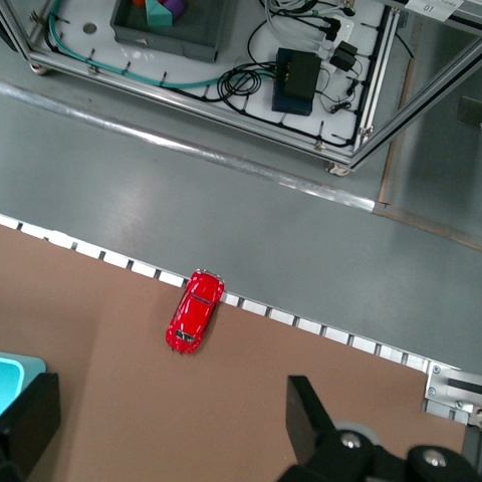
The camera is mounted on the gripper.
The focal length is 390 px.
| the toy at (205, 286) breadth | 4.2 centimetres |
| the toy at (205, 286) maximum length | 10.9 centimetres |
